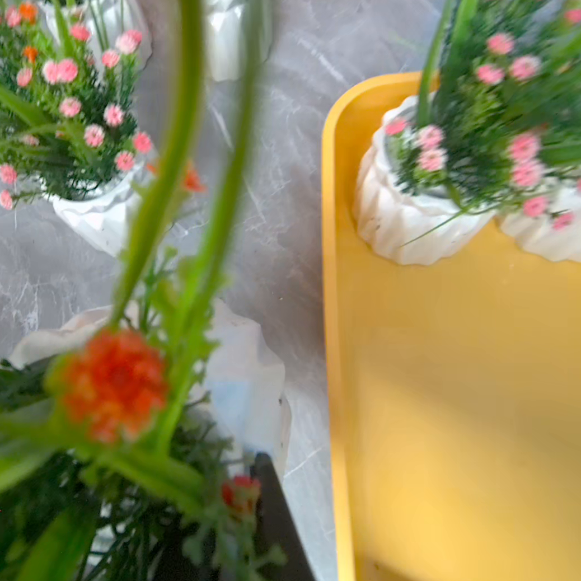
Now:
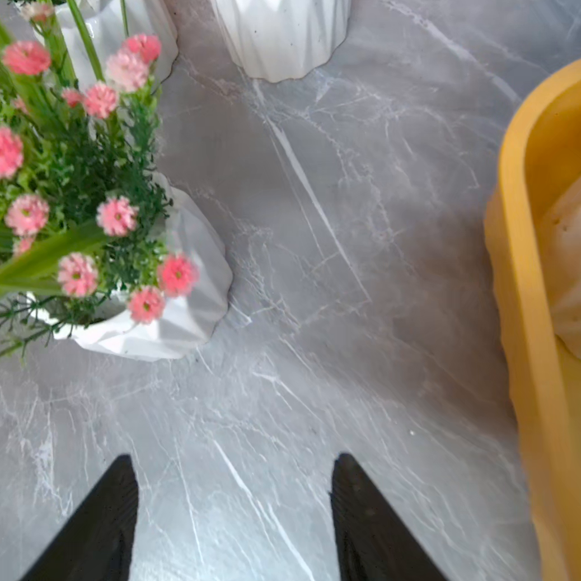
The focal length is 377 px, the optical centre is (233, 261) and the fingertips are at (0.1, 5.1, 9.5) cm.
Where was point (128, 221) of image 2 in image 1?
[120, 119]
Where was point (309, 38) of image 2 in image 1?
[239, 55]
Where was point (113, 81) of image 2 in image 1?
[118, 48]
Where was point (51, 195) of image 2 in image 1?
[79, 104]
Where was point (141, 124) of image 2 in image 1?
[128, 76]
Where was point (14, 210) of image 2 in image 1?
[63, 103]
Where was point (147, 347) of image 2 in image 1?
[117, 233]
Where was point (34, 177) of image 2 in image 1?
[75, 90]
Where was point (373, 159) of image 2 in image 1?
[276, 136]
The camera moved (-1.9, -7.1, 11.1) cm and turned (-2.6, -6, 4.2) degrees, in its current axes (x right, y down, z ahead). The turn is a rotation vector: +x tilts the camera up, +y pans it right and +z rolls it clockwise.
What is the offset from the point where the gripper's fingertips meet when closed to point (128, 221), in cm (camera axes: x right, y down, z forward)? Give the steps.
In image 1: (120, 119)
Lens distortion: small, but non-square pixels can throw off triangulation
Depth by eye ≈ 10.6 cm
Right of the camera = (x − centre x) × depth ÷ focal length = (128 − 233) × 10.6 ÷ 377 = -3.0 cm
Down from the camera = (y − centre y) × depth ÷ focal length = (221 − 261) × 10.6 ÷ 377 = -1.1 cm
From the fingertips = (right, down, depth) − fingertips = (-3.0, -1.1, 10.6) − (0.1, 5.1, 9.5) = (-3.1, -6.2, 1.1) cm
Between the fingers? no
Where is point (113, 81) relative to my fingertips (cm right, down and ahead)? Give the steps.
In image 1: (118, 48)
Lens distortion: small, but non-square pixels can throw off triangulation
Depth by eye ≈ 10.7 cm
Right of the camera ≈ -3.4 cm
Down from the camera ≈ -4.8 cm
From the fingertips = (right, down, depth) − fingertips = (-3.4, -4.8, 10.7) − (0.1, 5.1, 9.5) = (-3.5, -9.9, 1.2) cm
Between the fingers? no
